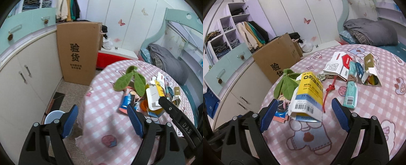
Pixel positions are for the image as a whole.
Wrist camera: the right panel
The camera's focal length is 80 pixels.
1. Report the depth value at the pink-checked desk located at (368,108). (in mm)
The pink-checked desk located at (368,108) sits about 106 millimetres away.
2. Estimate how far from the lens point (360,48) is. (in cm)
I'd say 25.1 centimetres.
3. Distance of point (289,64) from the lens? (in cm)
Close to 85.8 centimetres.
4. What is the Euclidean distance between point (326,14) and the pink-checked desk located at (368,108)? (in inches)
~57.6 inches
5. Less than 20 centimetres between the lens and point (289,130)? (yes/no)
yes
